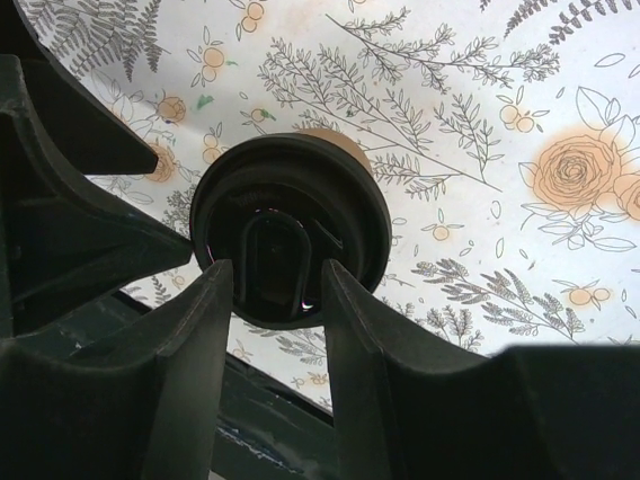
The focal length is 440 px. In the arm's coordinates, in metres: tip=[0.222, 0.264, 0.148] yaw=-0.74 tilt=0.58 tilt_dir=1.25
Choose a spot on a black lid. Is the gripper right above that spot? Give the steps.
Black lid: pixel (285, 203)
Spot straight below the gripper: (292, 243)
Error right in the image ≈ -0.004 m
Error up in the image ≈ 0.016 m
Image right, in the arm's axes = (cos(yaw), sin(yaw)) = (cos(-0.74), sin(-0.74)) = (0.738, -0.674)
Image up, in the arm's axes = (-sin(yaw), cos(yaw)) = (0.674, 0.738)
Move = error right × image right + error up × image up = -0.004 × (0.738, -0.674) + 0.016 × (0.674, 0.738) = (0.008, 0.015) m
Target = tip + move = (0.222, 0.264) + (0.008, 0.015) = (0.230, 0.279) m
Length of the move = √(0.008² + 0.015²) = 0.017 m
Lined up (within 0.02 m)? 0.017 < 0.02, so yes
